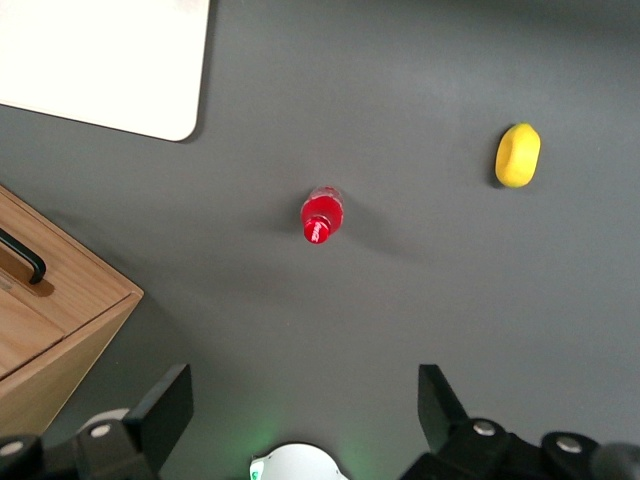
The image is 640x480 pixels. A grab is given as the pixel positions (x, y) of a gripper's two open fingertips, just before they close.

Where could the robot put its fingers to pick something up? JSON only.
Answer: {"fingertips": [[486, 175], [545, 142]]}

